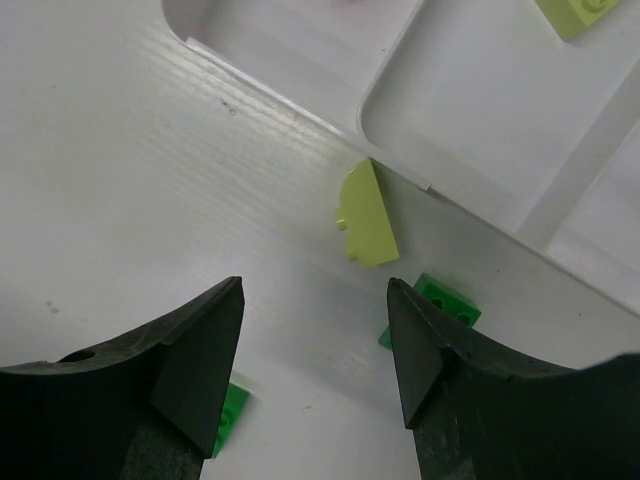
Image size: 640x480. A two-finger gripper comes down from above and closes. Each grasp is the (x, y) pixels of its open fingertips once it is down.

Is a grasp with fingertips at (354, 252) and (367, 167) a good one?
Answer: No

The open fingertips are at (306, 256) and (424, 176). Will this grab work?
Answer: Yes

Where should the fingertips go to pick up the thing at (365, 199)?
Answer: [[316, 224], [404, 197]]

